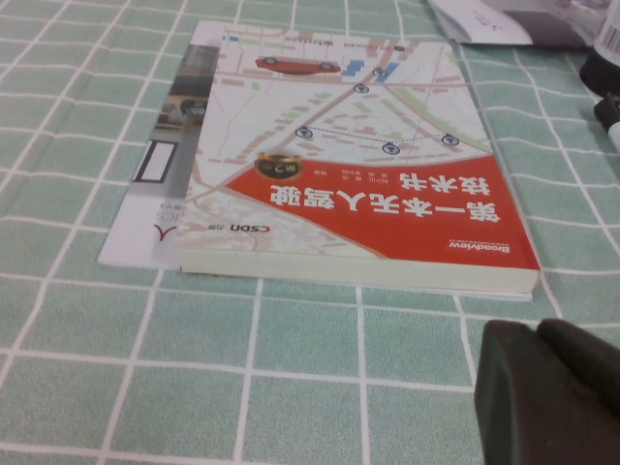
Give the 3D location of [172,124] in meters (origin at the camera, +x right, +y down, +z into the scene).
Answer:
(-0.093, -0.077, 0.396)

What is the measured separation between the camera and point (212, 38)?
19.65 inches

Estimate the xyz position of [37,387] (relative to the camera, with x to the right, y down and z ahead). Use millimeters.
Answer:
(-112, 61, 242)

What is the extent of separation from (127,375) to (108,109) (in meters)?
0.224

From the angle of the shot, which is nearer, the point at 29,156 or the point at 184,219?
the point at 184,219

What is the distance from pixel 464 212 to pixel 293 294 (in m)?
0.103

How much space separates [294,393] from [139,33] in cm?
37.5

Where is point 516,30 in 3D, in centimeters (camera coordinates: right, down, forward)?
(18.4, -18.7, 53.3)

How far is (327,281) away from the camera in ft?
0.968

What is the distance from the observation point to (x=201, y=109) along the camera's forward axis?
0.411 meters

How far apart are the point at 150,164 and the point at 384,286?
165mm

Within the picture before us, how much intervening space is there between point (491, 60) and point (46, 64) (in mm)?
361

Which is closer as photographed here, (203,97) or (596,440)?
(596,440)

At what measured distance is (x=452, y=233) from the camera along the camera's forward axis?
0.989 feet

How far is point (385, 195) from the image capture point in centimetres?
32.1

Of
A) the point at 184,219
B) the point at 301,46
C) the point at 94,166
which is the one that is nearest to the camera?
the point at 184,219

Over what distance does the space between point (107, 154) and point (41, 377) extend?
16.4cm

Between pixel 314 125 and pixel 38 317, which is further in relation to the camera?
pixel 314 125

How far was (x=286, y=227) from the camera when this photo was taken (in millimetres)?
295

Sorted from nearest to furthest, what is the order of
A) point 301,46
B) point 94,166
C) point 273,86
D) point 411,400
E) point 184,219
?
point 411,400
point 184,219
point 94,166
point 273,86
point 301,46

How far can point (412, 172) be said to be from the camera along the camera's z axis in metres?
0.339

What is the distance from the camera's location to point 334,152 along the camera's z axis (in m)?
0.349

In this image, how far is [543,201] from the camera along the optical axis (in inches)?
14.29
